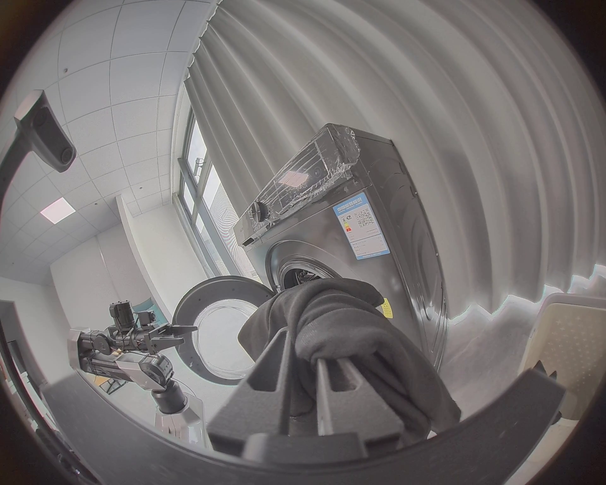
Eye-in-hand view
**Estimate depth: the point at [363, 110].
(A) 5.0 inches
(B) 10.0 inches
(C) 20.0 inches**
(C)

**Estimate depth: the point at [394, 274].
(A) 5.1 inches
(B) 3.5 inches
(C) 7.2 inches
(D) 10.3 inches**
(D)

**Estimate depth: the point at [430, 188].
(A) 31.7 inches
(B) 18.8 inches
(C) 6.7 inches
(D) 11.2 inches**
(B)

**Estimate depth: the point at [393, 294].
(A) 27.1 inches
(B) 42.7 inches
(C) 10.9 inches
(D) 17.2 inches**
(C)

